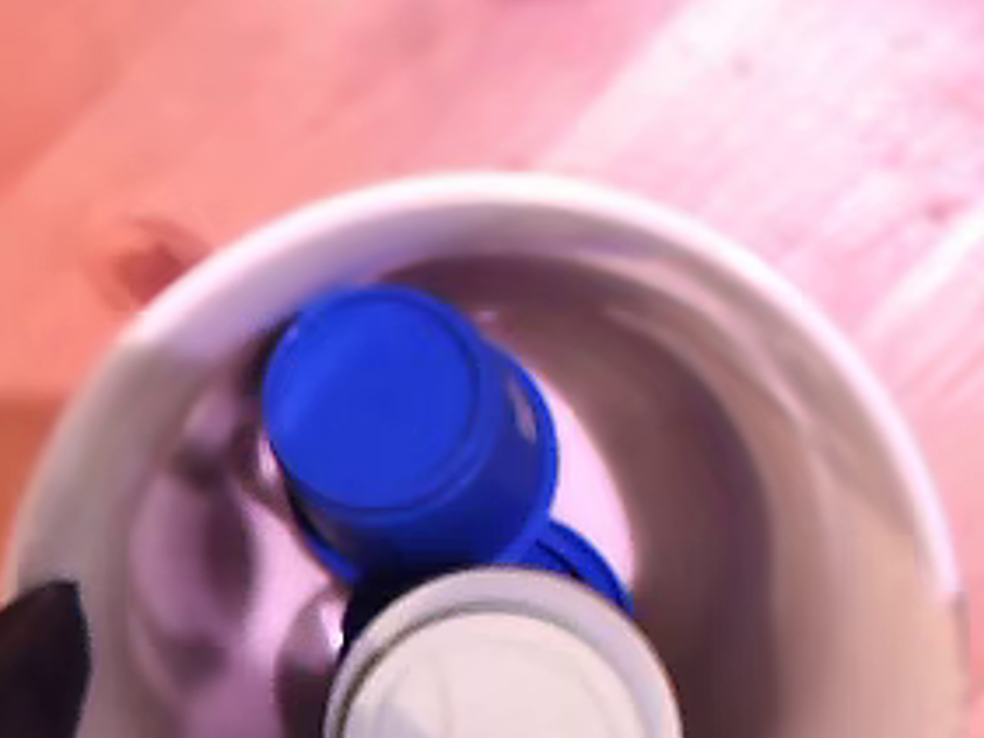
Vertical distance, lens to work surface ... 8.4 inches
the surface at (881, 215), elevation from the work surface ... 0.0 inches
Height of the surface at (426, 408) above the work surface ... 1.9 inches
